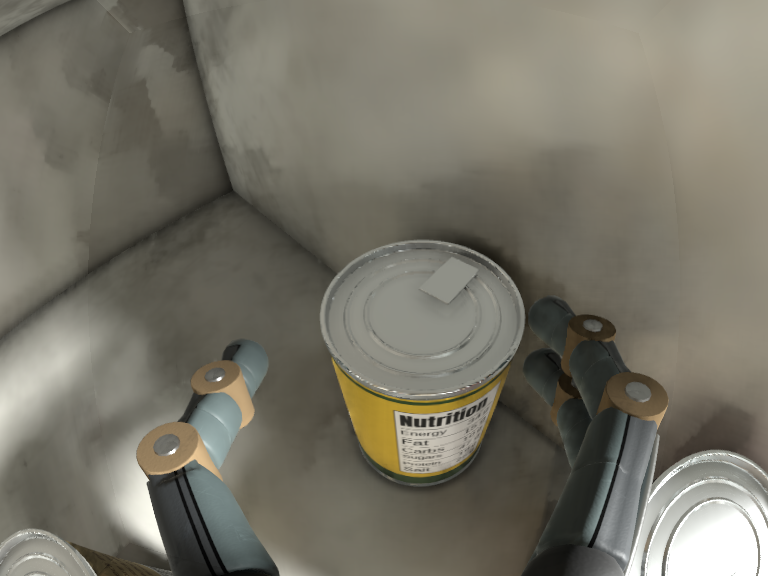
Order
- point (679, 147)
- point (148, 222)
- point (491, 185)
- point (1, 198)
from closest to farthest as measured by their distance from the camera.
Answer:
point (679, 147)
point (491, 185)
point (1, 198)
point (148, 222)

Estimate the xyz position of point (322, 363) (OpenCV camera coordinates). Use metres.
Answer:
(-0.042, 0.052, 0.254)

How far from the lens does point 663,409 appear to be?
2.25 inches

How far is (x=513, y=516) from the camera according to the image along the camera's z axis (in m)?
0.170

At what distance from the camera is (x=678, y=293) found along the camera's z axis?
3.91 inches

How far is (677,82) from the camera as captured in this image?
0.068 metres

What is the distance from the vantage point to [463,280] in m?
0.148

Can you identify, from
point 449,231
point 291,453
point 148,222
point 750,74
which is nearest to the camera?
point 750,74

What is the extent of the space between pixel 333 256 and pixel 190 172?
237 millimetres

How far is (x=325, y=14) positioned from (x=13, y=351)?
45.3 centimetres

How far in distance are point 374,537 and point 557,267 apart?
16.1 centimetres

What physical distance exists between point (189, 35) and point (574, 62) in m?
0.396

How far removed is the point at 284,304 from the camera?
0.972ft

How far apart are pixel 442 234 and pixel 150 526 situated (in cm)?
24.5

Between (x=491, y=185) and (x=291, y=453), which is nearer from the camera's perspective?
(x=491, y=185)

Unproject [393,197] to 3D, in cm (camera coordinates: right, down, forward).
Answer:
(0.5, -4.9, 19.9)

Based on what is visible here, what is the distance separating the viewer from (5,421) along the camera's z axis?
21.0cm

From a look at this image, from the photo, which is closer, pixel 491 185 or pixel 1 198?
pixel 491 185

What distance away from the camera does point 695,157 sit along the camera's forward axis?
75 mm

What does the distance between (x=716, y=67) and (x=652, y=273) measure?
0.231 ft

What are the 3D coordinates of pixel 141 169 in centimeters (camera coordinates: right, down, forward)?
(-27.2, -13.3, 34.8)

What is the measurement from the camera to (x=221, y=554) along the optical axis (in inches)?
1.84

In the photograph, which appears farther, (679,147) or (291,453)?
(291,453)
